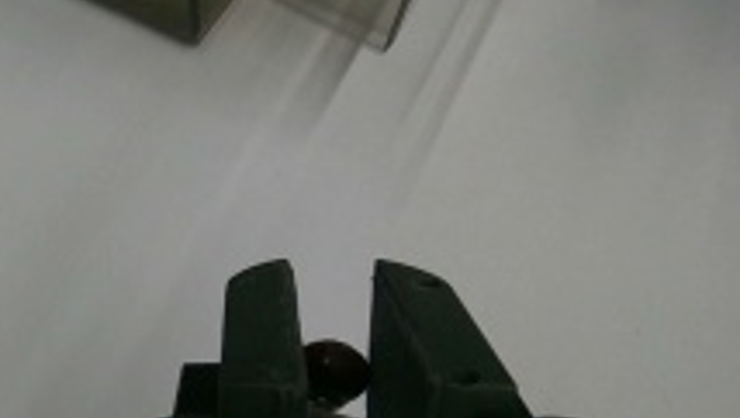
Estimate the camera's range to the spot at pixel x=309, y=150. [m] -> 0.263 m
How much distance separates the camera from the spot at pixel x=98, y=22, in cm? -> 27.5 cm
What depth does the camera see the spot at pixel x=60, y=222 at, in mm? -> 232 mm
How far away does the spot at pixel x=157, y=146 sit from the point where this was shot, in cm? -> 25.3 cm
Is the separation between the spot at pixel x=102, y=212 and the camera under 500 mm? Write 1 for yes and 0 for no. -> 1
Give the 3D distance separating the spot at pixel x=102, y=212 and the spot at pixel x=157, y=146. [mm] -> 31 mm
